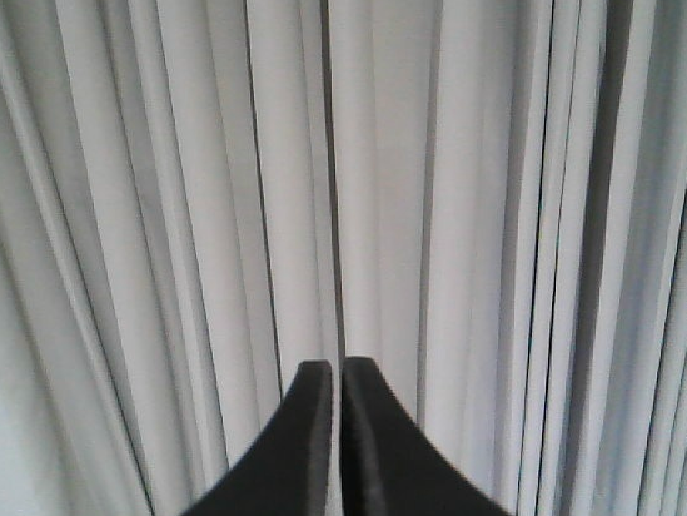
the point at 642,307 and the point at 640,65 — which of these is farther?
the point at 642,307

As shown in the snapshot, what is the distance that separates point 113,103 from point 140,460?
598mm

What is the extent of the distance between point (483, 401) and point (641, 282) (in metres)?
0.327

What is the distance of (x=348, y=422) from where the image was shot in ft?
0.335

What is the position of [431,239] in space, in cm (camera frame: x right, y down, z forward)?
(13.3, -2.8, 94.3)

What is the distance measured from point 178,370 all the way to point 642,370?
2.526 ft

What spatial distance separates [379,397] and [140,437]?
3.385 ft

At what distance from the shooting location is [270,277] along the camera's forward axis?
3.195ft

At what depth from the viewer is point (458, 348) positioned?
1.025 metres

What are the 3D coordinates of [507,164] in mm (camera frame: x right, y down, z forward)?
(246, -140, 936)

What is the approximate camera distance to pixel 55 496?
3.065 ft

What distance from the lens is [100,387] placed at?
0.984m

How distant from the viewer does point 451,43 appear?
2.719 ft

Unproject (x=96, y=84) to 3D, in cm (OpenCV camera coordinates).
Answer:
(-32.1, -22.6, 81.0)

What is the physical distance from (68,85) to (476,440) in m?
0.884

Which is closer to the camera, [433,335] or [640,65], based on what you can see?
[640,65]

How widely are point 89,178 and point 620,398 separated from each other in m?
0.928

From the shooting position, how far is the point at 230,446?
1.053 metres

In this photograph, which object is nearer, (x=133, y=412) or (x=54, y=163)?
(x=54, y=163)

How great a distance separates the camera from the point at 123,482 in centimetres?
107.0

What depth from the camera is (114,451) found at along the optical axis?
1.041 m
